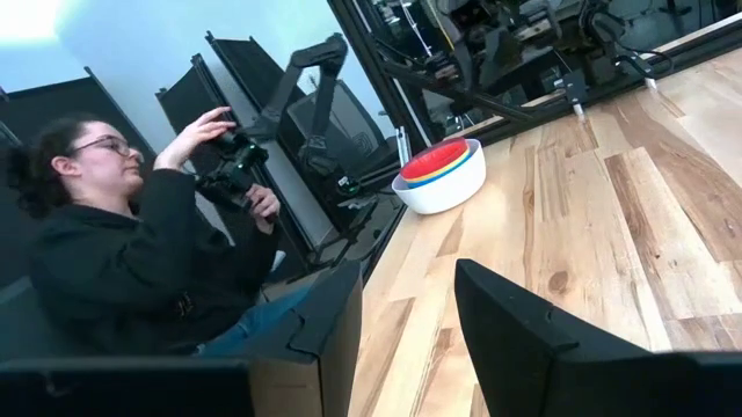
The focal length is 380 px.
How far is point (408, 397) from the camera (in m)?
0.33
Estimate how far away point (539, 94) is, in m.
1.14
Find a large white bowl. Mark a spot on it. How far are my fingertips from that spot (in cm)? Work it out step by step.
Where the fingertips would meet: at (415, 274), depth ≈ 10.9 cm
Large white bowl: at (446, 191), depth ≈ 57.3 cm
Forward = object depth − fingertip depth = 57.3 − 10.9 = 46.4 cm
Right of the fingertips ≈ 9.3 cm
Down from the fingertips ≈ -4.7 cm
Total distance = √(forward² + right² + down²) = √(46.4² + 9.3² + (-4.7)²) = 47.6 cm
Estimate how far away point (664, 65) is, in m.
0.62
